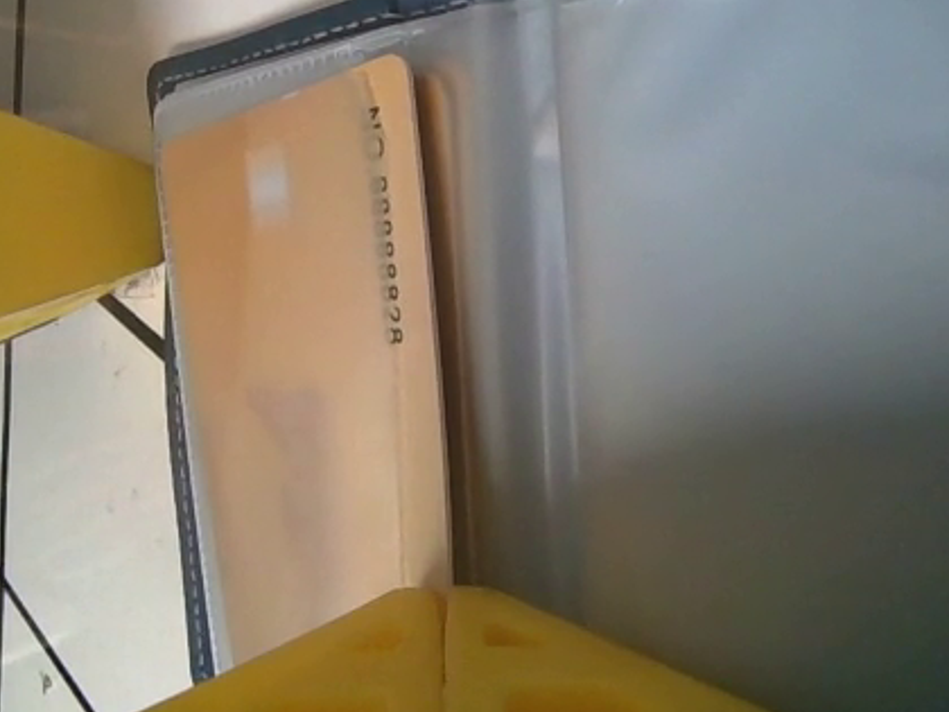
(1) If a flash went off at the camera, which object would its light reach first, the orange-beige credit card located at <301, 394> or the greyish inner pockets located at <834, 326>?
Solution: the greyish inner pockets
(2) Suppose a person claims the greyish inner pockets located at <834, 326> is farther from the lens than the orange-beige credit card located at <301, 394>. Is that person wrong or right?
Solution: wrong
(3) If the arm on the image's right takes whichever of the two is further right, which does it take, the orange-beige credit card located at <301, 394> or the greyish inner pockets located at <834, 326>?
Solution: the greyish inner pockets
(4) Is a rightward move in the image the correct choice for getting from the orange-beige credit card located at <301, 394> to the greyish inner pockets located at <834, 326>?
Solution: yes
